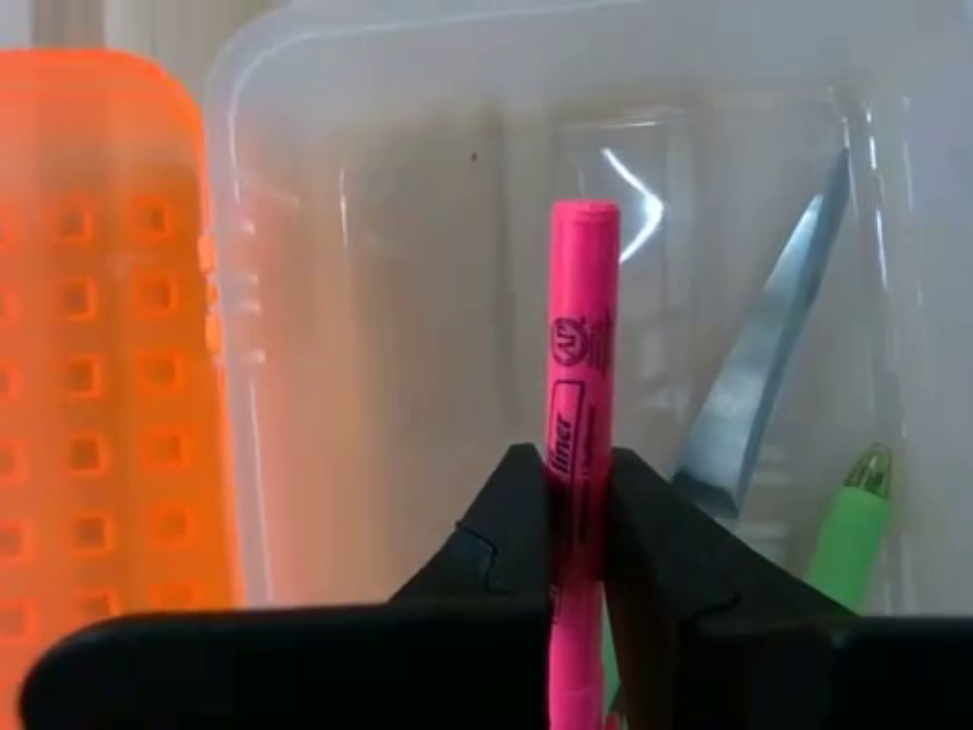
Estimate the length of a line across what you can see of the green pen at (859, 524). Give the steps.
Actual span ~ 1.0 cm
Edges: (828, 514), (882, 532)
Span in pixels = sqrt((882 - 828)**2 + (532 - 514)**2) = 57 px
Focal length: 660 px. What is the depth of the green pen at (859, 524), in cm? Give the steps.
Distance = focal length * actual span / span in pixels = 660 * 1.0 / 57 = 11.6 cm
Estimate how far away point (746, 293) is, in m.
0.137
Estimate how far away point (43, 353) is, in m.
0.140
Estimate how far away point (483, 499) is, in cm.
8.5
